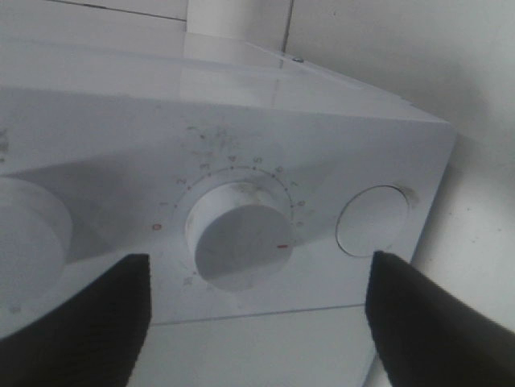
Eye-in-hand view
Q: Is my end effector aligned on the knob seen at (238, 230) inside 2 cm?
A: yes
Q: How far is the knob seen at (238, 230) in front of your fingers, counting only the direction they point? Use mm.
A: Around 23 mm to go.
